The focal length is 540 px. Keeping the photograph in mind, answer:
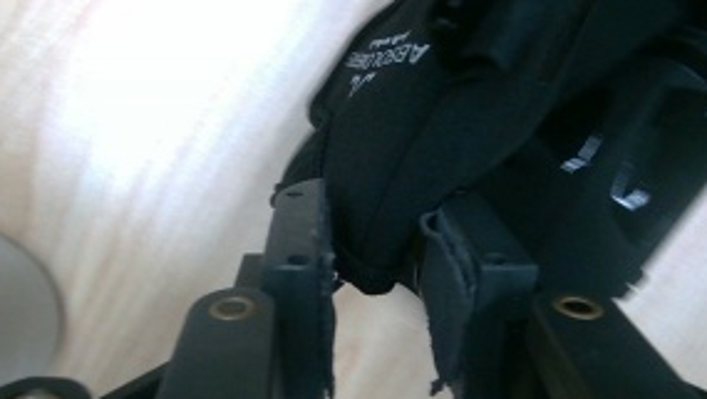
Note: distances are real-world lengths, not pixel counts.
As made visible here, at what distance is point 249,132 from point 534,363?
0.12m

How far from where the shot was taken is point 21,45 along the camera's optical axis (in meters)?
0.18

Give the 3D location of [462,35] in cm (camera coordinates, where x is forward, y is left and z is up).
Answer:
(10.2, -2.0, 3.0)

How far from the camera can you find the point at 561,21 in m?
0.10

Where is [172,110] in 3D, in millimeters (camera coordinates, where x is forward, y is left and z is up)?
(177, 60, 29)

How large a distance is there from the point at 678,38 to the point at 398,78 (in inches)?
2.70

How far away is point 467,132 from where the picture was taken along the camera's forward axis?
0.10 m

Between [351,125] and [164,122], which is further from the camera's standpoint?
[164,122]

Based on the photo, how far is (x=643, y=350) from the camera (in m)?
0.07

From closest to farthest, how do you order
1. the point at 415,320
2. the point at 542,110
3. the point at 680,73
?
the point at 542,110, the point at 680,73, the point at 415,320

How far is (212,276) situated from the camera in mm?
172

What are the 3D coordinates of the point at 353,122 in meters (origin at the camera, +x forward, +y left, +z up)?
(0.116, 0.000, 0.016)

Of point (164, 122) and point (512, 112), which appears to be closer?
point (512, 112)

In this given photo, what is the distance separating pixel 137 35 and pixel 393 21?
100 mm

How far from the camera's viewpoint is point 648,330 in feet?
0.55

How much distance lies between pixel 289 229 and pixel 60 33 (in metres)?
0.14

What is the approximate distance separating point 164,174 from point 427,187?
105 millimetres

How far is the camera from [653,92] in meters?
0.13

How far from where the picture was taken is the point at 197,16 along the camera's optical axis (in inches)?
7.06

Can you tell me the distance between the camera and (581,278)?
5.36 inches

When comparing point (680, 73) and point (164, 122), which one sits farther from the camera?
point (164, 122)

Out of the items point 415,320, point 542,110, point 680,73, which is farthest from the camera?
point 415,320

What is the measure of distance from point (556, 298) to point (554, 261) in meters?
0.06
